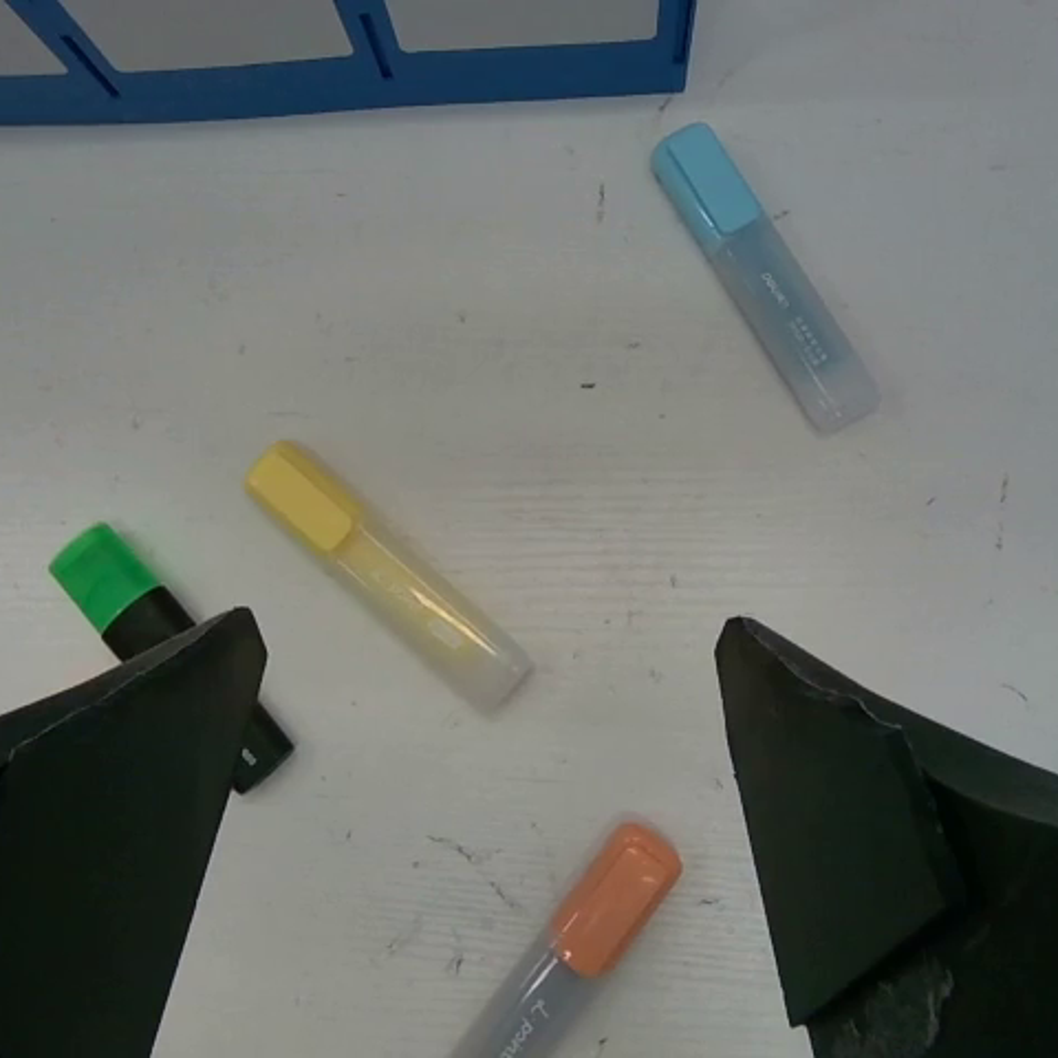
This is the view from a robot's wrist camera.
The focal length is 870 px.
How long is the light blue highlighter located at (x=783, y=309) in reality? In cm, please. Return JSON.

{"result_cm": 11.5}

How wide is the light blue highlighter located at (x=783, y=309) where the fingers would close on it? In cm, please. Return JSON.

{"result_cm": 2.4}

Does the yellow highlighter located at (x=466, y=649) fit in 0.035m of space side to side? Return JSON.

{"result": true}

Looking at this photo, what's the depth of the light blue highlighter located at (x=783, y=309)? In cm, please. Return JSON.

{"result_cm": 28.5}

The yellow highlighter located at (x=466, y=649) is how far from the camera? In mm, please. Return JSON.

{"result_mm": 279}

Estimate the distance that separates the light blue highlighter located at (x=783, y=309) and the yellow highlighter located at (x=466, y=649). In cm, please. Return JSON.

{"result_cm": 15.3}

